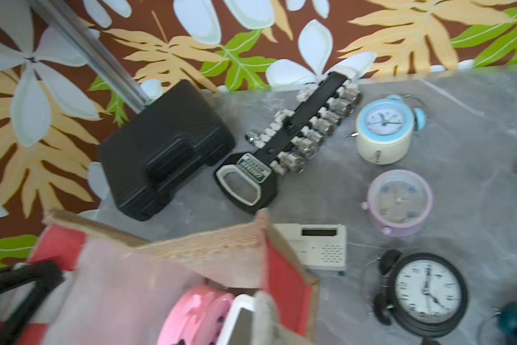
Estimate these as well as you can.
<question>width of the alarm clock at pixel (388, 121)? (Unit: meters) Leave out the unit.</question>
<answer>0.088</answer>
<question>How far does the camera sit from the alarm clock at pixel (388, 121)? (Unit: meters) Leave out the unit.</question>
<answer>0.407</answer>
